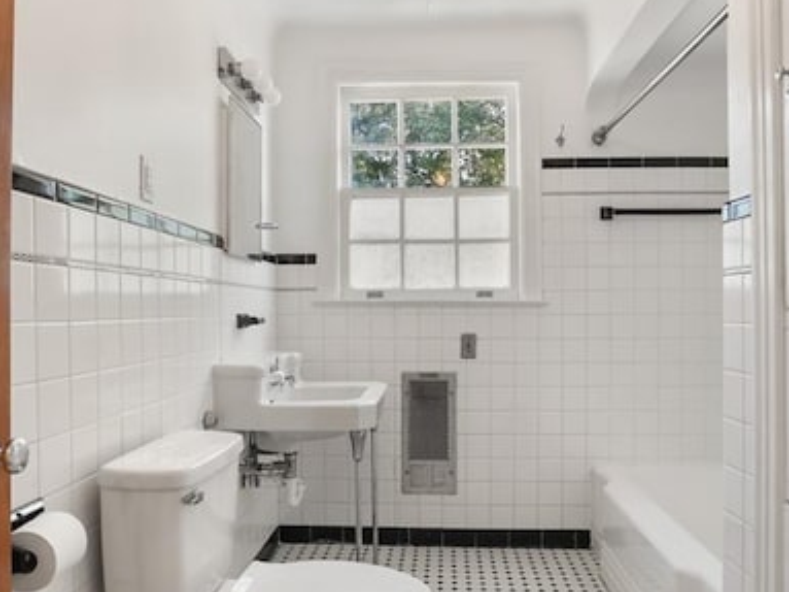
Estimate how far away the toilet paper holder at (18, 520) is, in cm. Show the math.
Edge pixels: (29, 501), (19, 575)
True size ≈ 12.4 cm
Size in the image = √((29 - 19)² + (575 - 501)²) = 75 px
Focal length ≈ 650 px
Distance = focal length · true size / size in the image = 650 · 12.4 / 75 = 107.5 cm
